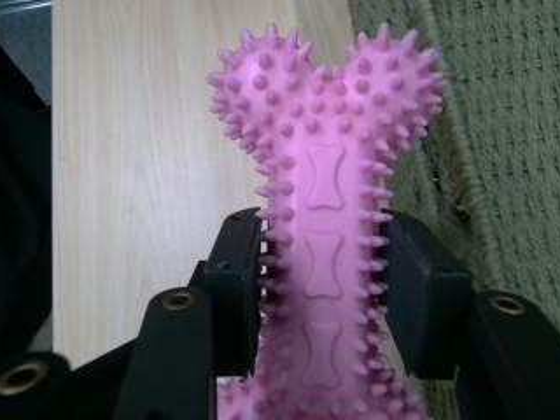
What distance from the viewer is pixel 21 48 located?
45.38 inches

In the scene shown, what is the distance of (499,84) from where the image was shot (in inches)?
10.46

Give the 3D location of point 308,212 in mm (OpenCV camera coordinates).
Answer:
(6, 1, 76)

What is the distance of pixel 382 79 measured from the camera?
0.236 feet

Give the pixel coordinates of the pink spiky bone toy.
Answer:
(322,175)

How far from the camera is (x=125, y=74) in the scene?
302 millimetres

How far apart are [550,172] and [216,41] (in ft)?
0.848

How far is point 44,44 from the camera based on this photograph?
1.141m

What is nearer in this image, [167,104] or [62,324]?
[62,324]

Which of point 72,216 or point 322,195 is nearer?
point 322,195

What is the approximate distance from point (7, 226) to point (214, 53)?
237 mm

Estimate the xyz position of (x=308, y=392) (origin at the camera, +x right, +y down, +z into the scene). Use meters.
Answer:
(0.006, 0.036, 0.074)

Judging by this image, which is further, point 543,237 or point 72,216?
point 72,216

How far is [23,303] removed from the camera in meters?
0.324

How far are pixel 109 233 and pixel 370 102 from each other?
0.813 ft

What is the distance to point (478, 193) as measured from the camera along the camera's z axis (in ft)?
0.800

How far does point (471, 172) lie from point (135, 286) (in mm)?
239

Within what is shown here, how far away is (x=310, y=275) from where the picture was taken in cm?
7.6
